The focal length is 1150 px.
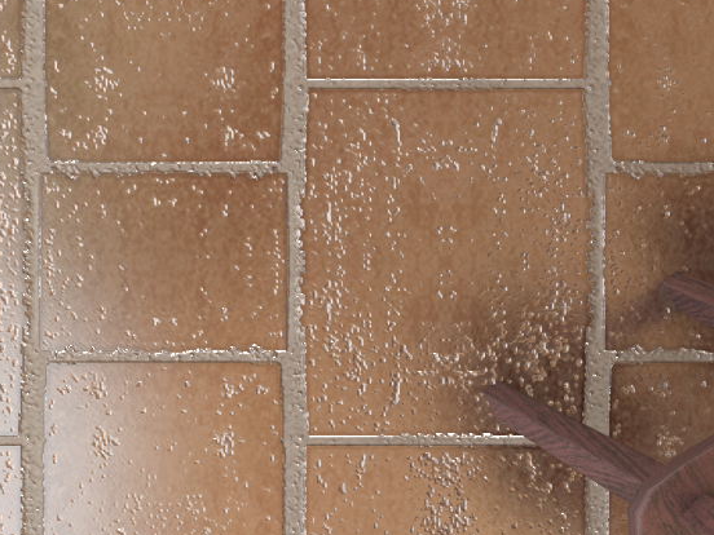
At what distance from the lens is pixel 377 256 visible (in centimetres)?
167

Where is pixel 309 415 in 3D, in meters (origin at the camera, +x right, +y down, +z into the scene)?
(-0.07, 0.22, 1.66)

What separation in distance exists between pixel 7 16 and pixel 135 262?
1.33 feet

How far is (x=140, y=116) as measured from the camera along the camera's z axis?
1.67m

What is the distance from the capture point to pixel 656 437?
1.66m

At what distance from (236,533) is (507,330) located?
49cm

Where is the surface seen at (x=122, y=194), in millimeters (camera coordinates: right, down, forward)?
(-341, -106, 1667)

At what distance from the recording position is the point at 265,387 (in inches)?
65.3

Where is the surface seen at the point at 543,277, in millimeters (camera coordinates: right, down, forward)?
(271, 14, 1669)

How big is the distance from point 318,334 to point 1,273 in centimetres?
47

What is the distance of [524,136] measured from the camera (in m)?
1.68

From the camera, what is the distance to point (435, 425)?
166 centimetres

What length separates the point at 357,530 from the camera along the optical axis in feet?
5.42

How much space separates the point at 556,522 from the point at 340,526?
1.03ft

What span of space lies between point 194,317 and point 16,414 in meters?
0.29

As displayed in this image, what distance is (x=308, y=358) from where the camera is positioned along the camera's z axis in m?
1.66

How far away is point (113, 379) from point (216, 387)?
0.15 metres

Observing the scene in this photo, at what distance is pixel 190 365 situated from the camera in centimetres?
166
